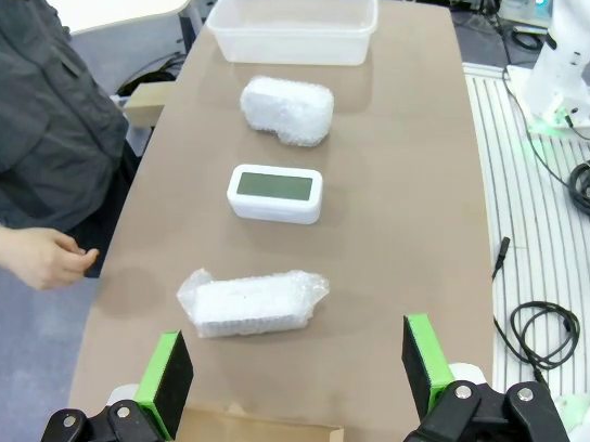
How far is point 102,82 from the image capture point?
7.516 ft

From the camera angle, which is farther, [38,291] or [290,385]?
[38,291]

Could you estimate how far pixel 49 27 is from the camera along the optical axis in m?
0.569

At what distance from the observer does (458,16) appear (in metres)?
2.188

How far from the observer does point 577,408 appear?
513 mm

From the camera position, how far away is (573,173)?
733mm

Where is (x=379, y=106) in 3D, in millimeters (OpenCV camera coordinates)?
(154, -209, 692)

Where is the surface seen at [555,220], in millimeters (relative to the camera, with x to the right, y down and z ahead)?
(547, -2, 703)

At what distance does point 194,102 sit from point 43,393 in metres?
1.442

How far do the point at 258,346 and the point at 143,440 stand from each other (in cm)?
44.4

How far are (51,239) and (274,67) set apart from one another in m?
0.535

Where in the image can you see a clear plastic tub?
[293,22]

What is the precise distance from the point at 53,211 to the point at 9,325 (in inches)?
51.21

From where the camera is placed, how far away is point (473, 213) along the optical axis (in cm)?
57.6

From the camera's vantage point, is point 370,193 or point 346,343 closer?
point 346,343

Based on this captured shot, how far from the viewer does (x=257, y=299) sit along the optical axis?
46.3cm

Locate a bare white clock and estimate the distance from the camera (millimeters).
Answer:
[277, 192], 569 millimeters

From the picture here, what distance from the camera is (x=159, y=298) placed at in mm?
554

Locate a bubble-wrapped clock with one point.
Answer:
(253, 303)

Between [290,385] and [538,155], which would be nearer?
[290,385]
